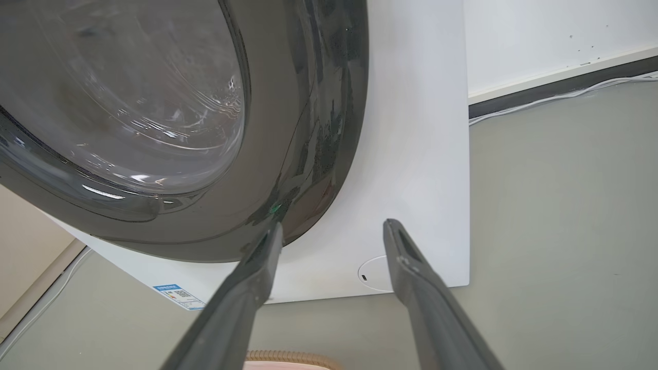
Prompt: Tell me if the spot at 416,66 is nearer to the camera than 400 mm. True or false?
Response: true

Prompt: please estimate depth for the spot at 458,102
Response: roughly 180 mm

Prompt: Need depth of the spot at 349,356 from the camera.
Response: roughly 383 mm

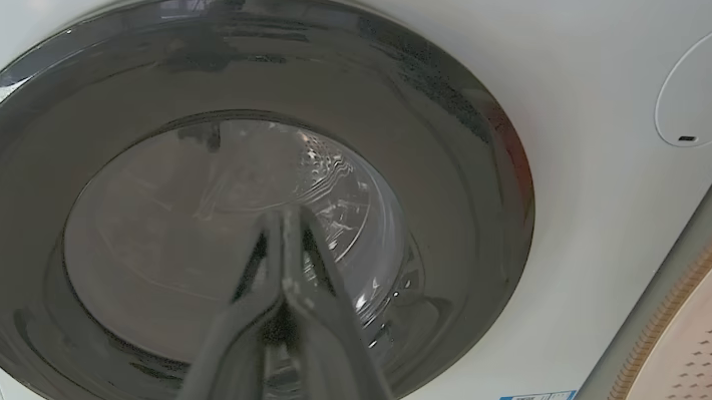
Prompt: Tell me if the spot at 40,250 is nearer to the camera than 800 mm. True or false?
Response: true

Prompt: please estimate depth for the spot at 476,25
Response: roughly 316 mm

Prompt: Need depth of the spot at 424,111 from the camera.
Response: roughly 318 mm

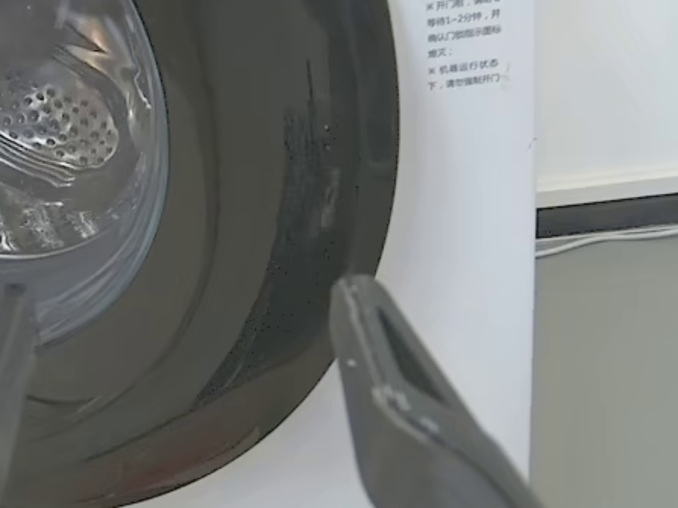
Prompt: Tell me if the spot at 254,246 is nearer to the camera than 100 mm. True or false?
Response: false

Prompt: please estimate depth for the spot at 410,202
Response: roughly 318 mm

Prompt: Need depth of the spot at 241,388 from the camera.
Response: roughly 346 mm

